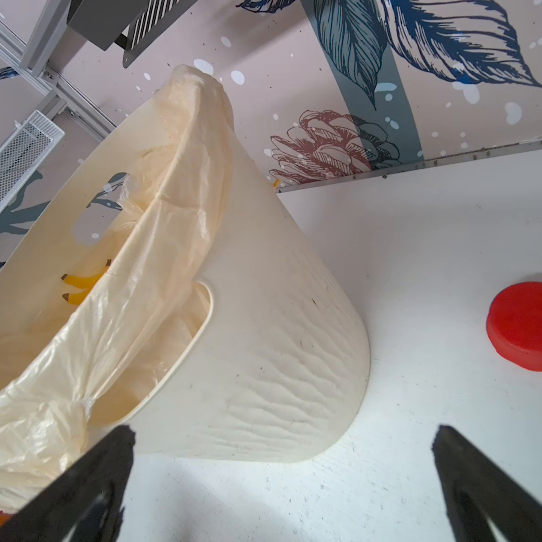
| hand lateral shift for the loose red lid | 21.6 centimetres to the right. |
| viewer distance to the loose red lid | 25.6 centimetres. |
